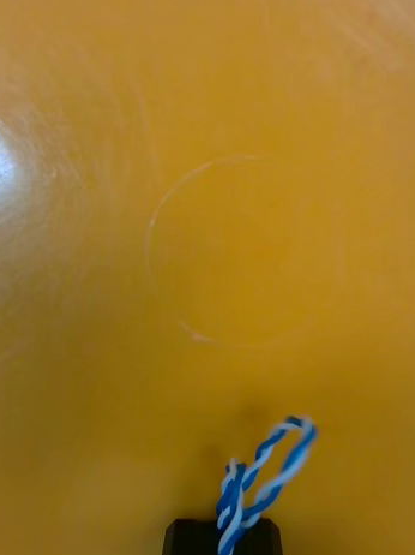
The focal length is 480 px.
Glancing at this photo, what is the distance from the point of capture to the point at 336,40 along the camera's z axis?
65 millimetres

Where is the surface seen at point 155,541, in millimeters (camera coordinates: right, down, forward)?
(-11, 55, 96)

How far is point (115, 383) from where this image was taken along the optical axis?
0.09 m

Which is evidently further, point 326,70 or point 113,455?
point 113,455

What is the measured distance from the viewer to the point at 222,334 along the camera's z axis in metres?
0.08

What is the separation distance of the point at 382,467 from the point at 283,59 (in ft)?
0.23

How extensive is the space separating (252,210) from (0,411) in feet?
0.20

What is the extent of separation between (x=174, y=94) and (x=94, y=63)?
12mm

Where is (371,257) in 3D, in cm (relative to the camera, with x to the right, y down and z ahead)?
(2.6, -0.3, 7.4)

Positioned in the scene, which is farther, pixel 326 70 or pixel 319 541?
pixel 319 541

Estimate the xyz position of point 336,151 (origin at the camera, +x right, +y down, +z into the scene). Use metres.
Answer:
(0.019, -0.018, 0.070)

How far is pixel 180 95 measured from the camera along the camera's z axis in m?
0.07

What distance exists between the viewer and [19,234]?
79 mm

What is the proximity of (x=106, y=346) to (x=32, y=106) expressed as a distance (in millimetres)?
40

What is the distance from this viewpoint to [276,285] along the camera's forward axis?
0.08 meters

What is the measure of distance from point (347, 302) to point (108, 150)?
0.145ft

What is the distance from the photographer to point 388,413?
82 mm

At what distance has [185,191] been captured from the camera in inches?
2.90

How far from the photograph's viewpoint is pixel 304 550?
0.09 m

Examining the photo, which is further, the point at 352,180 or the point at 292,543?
the point at 292,543

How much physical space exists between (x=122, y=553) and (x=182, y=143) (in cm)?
8.4
